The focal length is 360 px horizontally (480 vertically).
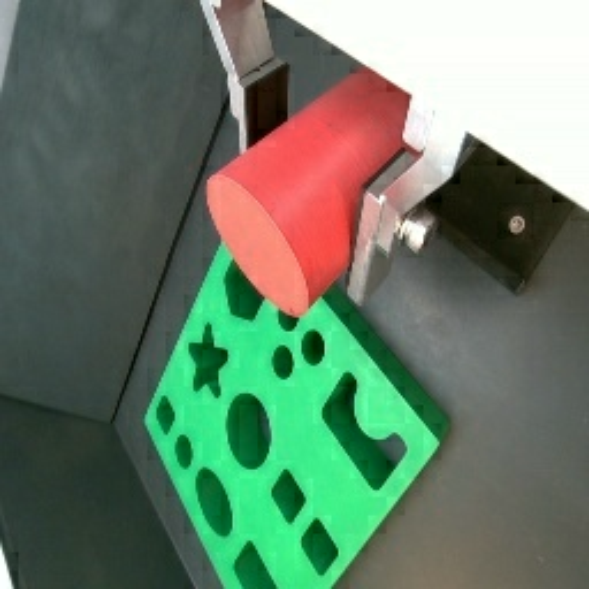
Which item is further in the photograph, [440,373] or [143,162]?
[143,162]

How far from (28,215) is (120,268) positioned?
4.24 inches

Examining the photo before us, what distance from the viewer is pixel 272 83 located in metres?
0.143

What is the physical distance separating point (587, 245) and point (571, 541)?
0.496ft

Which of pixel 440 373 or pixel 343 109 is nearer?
pixel 343 109

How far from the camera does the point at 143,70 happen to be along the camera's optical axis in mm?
385

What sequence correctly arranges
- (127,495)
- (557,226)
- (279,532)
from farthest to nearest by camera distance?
(127,495) → (279,532) → (557,226)

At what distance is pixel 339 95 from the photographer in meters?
0.144

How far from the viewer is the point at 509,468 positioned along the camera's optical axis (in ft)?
0.862

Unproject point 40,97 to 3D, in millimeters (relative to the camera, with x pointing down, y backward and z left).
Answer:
(-159, -379, 263)

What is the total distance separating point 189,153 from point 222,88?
66 mm

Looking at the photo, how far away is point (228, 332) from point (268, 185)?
23.9cm

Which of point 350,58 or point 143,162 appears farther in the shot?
point 143,162

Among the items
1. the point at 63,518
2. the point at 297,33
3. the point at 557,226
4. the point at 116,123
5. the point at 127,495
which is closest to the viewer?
the point at 557,226

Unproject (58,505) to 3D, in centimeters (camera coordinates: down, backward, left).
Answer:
(19.1, -43.6, 28.0)

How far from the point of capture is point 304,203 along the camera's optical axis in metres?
0.119

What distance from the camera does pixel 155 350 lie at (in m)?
0.482

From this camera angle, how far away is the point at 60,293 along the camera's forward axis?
0.454 m

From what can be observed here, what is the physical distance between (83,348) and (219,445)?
0.254 metres

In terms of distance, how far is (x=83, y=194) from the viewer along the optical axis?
1.373 feet

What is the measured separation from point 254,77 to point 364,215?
63 millimetres

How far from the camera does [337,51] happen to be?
0.343 m

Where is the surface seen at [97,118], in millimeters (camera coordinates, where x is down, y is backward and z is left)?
(-148, -394, 209)
